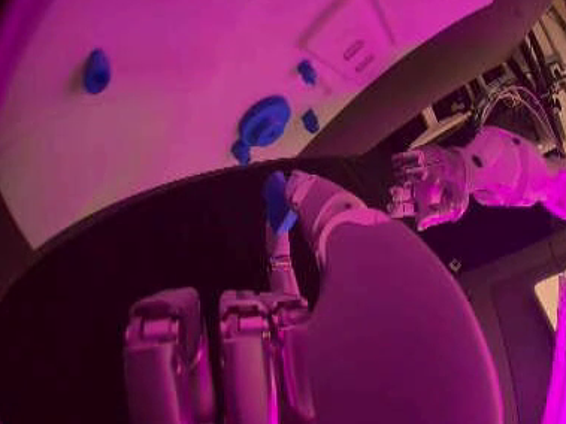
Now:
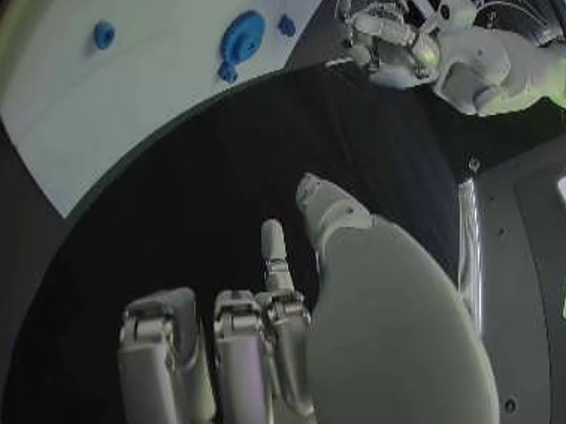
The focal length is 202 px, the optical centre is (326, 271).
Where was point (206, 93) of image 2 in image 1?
[215, 164]
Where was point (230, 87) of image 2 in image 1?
[242, 165]
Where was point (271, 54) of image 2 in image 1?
[289, 145]
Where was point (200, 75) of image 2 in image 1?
[212, 146]
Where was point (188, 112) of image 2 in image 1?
[192, 179]
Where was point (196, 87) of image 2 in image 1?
[205, 157]
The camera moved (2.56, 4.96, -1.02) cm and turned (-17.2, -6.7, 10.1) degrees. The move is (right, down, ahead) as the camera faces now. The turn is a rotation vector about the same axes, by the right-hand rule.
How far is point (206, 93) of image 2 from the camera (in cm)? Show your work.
Same point in image 1: (215, 164)
Lens distortion: too large to triangulate
Estimated depth ≈ 20.2 cm
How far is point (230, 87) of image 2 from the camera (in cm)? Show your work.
Same point in image 1: (242, 165)
Lens distortion: too large to triangulate
Estimated depth ≈ 23.7 cm
